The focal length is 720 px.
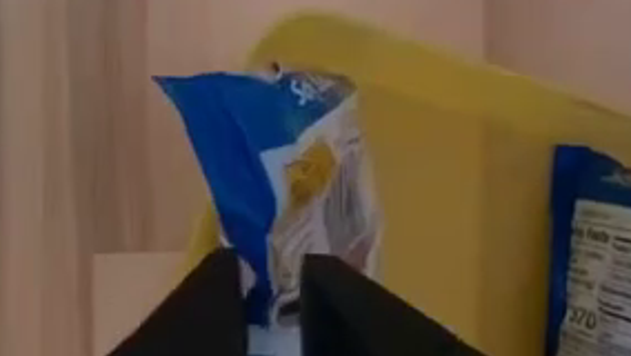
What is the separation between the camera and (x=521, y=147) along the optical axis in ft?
0.85

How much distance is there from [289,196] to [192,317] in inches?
1.25

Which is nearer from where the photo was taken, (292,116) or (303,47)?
(292,116)

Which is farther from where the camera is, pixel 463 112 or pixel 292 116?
pixel 463 112

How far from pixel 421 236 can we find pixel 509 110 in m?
0.05

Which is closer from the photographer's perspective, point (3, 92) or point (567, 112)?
point (3, 92)

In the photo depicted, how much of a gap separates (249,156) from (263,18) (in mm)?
142

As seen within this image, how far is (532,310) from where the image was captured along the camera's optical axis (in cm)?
26.7

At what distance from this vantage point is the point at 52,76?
0.23 m

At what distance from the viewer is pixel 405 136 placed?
9.90 inches

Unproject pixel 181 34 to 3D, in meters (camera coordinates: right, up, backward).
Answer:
(-0.045, 0.047, -0.233)

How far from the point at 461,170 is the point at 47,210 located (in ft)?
0.47

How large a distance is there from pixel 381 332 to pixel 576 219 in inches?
7.50

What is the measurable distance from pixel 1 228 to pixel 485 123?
16.9cm

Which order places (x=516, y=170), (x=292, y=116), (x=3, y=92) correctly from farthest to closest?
(x=516, y=170)
(x=3, y=92)
(x=292, y=116)

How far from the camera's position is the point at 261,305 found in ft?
0.33

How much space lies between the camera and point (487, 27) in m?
0.25

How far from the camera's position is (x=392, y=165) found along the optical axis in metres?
0.25

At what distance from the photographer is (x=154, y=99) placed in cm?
23.4

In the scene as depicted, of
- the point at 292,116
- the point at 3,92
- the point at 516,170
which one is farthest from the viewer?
the point at 516,170

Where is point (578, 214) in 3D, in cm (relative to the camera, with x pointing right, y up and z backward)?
(8.6, -1.2, -25.2)

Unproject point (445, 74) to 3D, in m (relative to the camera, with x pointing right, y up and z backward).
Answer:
(0.043, 0.035, -0.251)

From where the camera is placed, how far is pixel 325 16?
0.24 m
